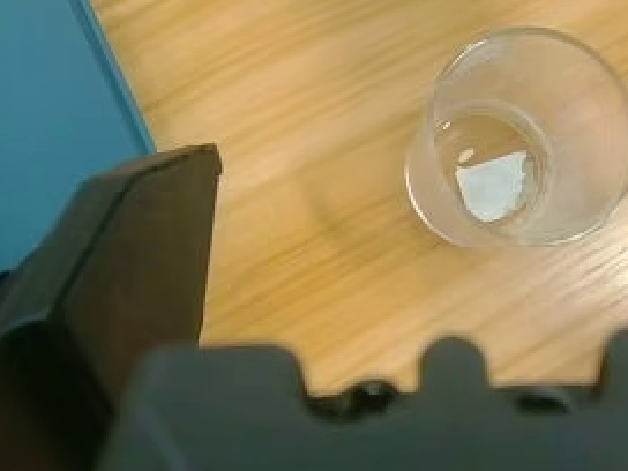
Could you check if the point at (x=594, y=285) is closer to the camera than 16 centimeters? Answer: Nope.
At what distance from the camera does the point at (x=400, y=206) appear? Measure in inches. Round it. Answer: I'd estimate 11 inches.
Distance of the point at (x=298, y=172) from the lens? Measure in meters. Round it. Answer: The point at (x=298, y=172) sits about 0.29 meters away.
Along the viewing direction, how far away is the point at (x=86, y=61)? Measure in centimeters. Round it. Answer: I'd estimate 29 centimeters.
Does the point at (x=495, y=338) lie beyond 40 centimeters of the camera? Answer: Nope.
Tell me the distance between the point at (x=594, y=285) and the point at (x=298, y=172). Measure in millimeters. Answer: approx 137 millimeters
